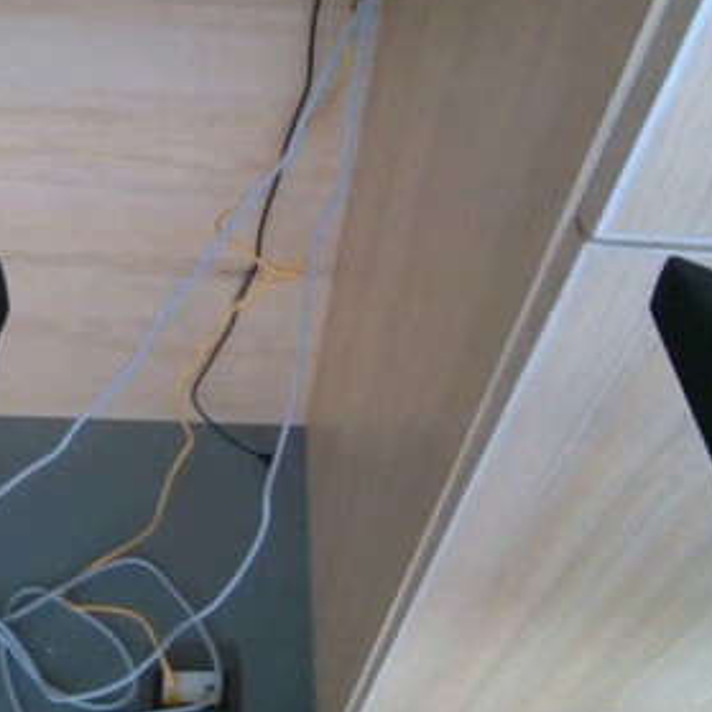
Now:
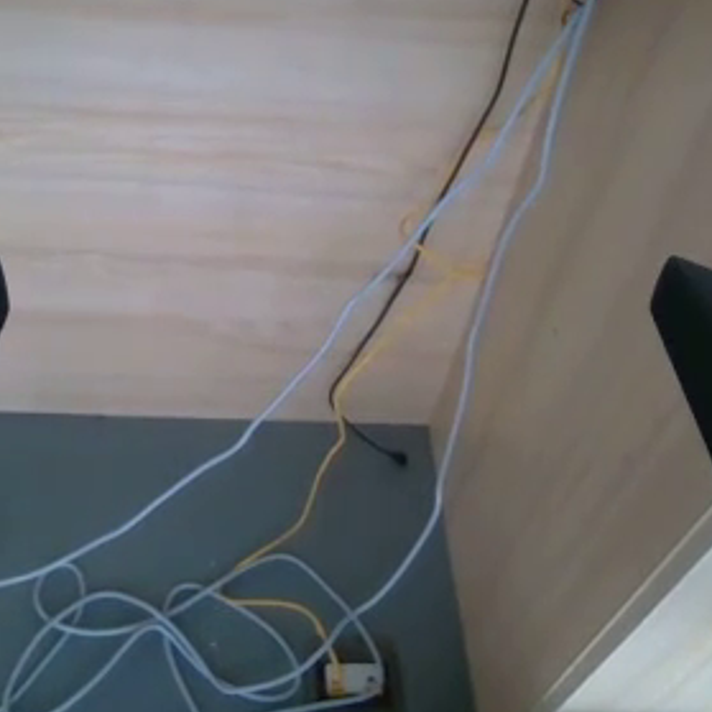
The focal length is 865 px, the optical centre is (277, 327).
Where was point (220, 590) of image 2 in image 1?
[64, 595]
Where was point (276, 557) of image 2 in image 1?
[127, 561]
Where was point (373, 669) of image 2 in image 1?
[212, 677]
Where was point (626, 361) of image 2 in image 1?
[395, 364]
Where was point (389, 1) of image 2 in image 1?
out of view
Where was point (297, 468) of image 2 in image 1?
[159, 469]
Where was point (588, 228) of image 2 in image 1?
[382, 225]
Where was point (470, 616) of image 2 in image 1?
[314, 624]
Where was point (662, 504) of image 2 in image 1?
[408, 515]
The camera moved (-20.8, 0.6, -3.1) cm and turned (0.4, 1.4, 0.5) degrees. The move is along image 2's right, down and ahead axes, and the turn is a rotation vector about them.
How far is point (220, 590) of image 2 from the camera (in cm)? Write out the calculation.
In image 1: (64, 595)
Lens distortion: small
Without the rotation = (64, 595) rotated by (-0.4, -1.4, -0.5) degrees = (43, 605)
Parallax in x = 43 - 220 = -177 px
Pixels from centre = 43 - 277 = -234 px
Depth = (focal length * move right - pixels from centre * move ahead) / parallax = (865 * (-20.8) - (-234) * (-3.1)) / (-177) = (-17992 - 725.4) / (-177) = -18717.4 / (-177) = 105.7 cm
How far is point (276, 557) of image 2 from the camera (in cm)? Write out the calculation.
In image 1: (127, 561)
Lens distortion: small
Without the rotation = (127, 561) rotated by (-0.4, -1.4, -0.5) degrees = (107, 570)
Parallax in x = 107 - 276 = -169 px
Pixels from centre = 107 - 277 = -170 px
Depth = (focal length * move right - pixels from centre * move ahead) / parallax = (865 * (-20.8) - (-170) * (-3.1)) / (-169) = (-17992 - 527) / (-169) = -18519 / (-169) = 109.6 cm
